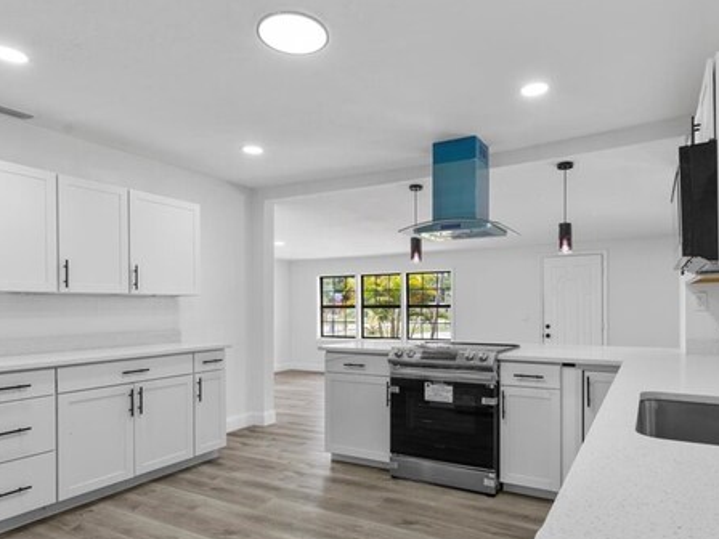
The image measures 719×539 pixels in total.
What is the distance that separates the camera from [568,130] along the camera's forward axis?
323cm

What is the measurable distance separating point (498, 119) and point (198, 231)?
98.6 inches

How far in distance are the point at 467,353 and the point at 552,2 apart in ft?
6.45

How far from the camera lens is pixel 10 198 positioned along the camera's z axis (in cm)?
299

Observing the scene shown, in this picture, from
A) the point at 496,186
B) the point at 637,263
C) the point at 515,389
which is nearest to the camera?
the point at 515,389

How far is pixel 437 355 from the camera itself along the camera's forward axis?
3.18m

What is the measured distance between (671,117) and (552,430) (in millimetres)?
2084

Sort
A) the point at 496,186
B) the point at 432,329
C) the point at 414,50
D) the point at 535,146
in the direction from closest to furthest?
1. the point at 414,50
2. the point at 535,146
3. the point at 496,186
4. the point at 432,329

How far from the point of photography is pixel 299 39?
225 cm

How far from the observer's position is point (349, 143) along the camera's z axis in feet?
11.8

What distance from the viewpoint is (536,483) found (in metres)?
2.87

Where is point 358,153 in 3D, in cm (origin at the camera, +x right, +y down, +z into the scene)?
(0, -89, 382)

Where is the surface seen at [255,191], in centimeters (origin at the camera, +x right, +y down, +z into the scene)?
(-102, -77, 501)

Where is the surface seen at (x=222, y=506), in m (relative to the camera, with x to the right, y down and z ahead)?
(-0.80, 1.40, 2.89)

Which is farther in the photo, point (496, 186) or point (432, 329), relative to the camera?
point (432, 329)

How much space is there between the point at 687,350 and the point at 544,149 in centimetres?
167

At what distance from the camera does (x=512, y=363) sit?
3.01 m

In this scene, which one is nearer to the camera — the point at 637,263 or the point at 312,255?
the point at 637,263

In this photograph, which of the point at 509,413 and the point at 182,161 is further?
the point at 182,161

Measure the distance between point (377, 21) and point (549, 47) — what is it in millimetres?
819

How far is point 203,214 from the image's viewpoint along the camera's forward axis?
4.51 m

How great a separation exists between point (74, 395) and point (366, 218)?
3918mm

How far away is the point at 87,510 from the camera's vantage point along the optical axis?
2.89 metres
